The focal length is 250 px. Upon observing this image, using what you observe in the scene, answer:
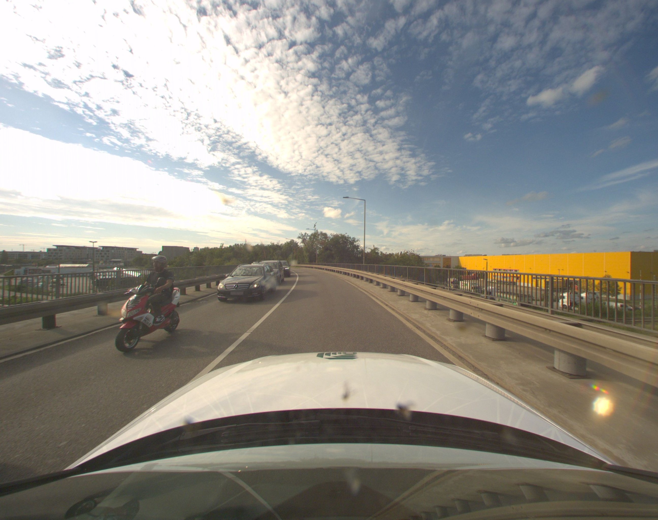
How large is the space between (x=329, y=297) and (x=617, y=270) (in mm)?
104439

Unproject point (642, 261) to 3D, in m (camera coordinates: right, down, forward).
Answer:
(86.53, 0.93, 68.88)

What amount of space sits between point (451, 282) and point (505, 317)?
306 inches

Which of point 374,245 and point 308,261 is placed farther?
point 374,245

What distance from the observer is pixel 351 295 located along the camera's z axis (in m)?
10.7

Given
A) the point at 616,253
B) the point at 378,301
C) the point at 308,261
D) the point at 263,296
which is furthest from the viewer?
the point at 616,253

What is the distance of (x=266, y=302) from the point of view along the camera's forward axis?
9.24 meters

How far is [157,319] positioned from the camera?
490cm

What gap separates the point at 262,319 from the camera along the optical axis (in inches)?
256

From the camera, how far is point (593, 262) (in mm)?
79244

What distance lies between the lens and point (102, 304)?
21.6 ft

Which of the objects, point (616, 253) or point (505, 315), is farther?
point (616, 253)

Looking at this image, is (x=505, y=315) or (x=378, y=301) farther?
(x=378, y=301)

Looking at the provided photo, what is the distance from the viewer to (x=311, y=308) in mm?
7845

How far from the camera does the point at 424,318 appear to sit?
6079mm

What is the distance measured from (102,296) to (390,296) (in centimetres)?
875

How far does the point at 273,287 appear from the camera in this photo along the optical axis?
1293 centimetres

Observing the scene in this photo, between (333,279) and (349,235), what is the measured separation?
1654 inches

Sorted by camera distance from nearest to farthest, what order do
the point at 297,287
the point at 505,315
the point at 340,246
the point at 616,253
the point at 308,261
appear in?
1. the point at 505,315
2. the point at 297,287
3. the point at 340,246
4. the point at 308,261
5. the point at 616,253

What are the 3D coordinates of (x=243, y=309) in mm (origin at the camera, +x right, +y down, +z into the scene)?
(-3061, 1728, 8391)

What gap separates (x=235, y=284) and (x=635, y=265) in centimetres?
10634

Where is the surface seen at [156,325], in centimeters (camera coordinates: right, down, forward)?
(-349, 130, 485)

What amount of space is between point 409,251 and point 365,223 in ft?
139
